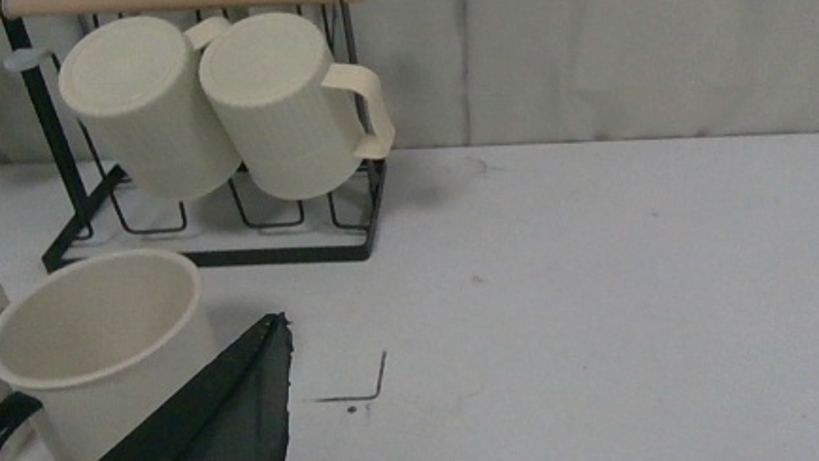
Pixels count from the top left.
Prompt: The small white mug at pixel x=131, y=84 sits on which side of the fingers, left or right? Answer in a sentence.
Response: In this image, the small white mug at pixel x=131, y=84 sits on the gripper's left.

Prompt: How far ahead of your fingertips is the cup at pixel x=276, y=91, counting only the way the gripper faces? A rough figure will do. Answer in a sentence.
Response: Only counting the approach direction, the cup at pixel x=276, y=91 is forward of the fingertip plane by 306mm.

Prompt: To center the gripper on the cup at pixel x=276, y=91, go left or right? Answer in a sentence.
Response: With respect to the fingers, the cup at pixel x=276, y=91 is located on the left.

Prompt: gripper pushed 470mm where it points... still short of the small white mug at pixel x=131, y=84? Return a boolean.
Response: False

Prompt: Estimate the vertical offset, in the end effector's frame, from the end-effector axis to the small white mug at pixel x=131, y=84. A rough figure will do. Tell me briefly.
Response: It's 111mm down in the gripper's frame.

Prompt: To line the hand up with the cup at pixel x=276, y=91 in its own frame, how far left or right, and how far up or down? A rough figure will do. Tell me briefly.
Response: Move 139mm left and 114mm down.

